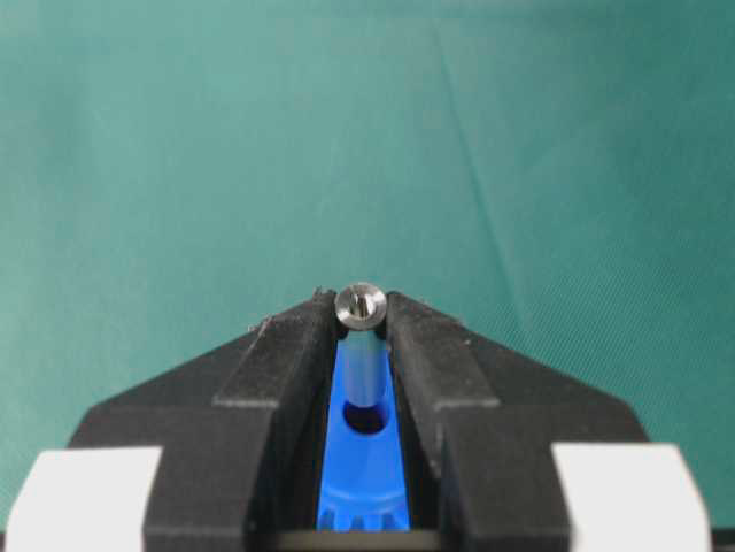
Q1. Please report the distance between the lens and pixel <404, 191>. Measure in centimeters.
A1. 30.2 cm

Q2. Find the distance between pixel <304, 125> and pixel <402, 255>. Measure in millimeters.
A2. 72 mm

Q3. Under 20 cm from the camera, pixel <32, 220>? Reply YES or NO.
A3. NO

